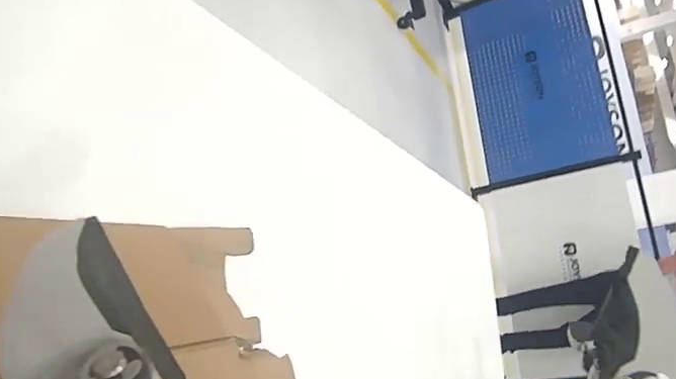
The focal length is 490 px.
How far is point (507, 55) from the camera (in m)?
3.785
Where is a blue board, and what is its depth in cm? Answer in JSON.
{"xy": [542, 107], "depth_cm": 360.4}
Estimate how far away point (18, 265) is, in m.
0.185
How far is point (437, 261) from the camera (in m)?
0.736
